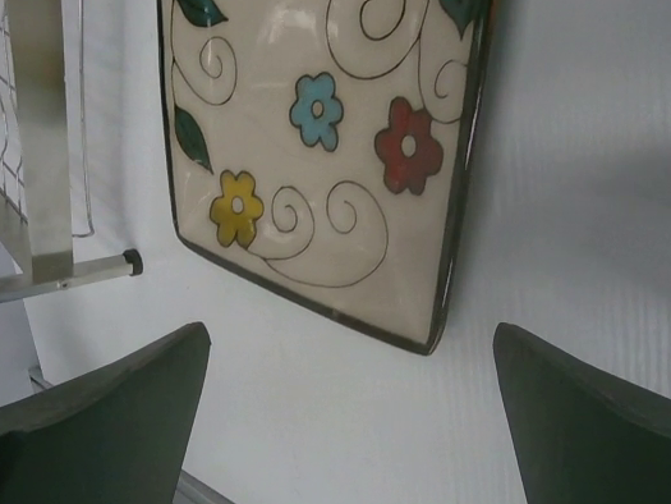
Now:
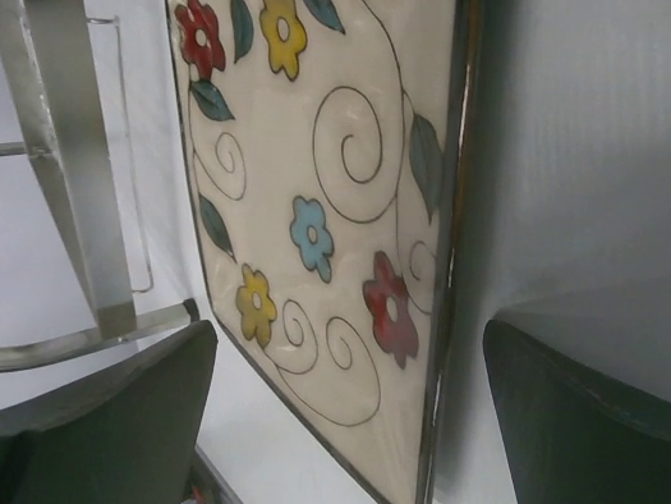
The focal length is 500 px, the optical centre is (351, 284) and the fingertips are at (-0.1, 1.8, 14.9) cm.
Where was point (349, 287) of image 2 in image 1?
[358, 146]
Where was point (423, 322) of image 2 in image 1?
[450, 132]
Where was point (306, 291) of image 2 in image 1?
[304, 170]
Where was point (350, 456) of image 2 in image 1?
[353, 310]
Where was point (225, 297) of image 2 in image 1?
[196, 214]
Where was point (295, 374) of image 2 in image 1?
[287, 258]
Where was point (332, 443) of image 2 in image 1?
[332, 306]
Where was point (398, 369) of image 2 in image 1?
[413, 200]
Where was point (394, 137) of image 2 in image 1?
out of view
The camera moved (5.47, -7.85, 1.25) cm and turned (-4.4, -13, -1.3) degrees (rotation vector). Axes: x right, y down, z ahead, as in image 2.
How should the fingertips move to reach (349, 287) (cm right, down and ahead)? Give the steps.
In image 1: (358, 146)
Lens distortion: small
Corrected for the turn = (358, 146) rotated by (4.4, 13, 1.3) degrees = (479, 100)
Parallax in y = 100 − 287 = -187 px
Pixels from centre = 100 − 284 = -184 px
Depth = (focal length × move down − pixels from centre × move ahead) ÷ parallax = (500 × (-7.85) − (-184) × 1.25) ÷ (-187) = (-3925 − (-230)) ÷ (-187) = -3695 ÷ (-187) = 19.8 cm
Right of the camera = (x − centre x) × depth ÷ focal length = (349 − 351) × 19.8 ÷ 500 = -0.1 cm
Down from the camera = (y − centre y) × depth ÷ focal length = (287 − 284) × 19.8 ÷ 500 = 0.1 cm
Offset = (right, down, depth) − fingertips = (-0.1, 0.1, 19.8) − (-0.1, 1.8, 14.9) = (0.0, -1.7, 4.9) cm
Between the fingers? no
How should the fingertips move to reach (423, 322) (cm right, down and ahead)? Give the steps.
In image 1: (450, 132)
Lens distortion: small
Corrected for the turn = (450, 132) rotated by (4.4, 13, 1.3) degrees = (585, 79)
Parallax in y = 79 − 322 = -243 px
Pixels from centre = 79 − 284 = -205 px
Depth = (focal length × move down − pixels from centre × move ahead) ÷ parallax = (500 × (-7.85) − (-205) × 1.25) ÷ (-243) = (-3925 − (-256.25)) ÷ (-243) = -3668.75 ÷ (-243) = 15.1 cm
Right of the camera = (x − centre x) × depth ÷ focal length = (423 − 351) × 15.1 ÷ 500 = 2.2 cm
Down from the camera = (y − centre y) × depth ÷ focal length = (322 − 284) × 15.1 ÷ 500 = 1.1 cm
Offset = (right, down, depth) − fingertips = (2.2, 1.1, 15.1) − (-0.1, 1.8, 14.9) = (2.3, -0.7, 0.2) cm
Between the fingers? maybe
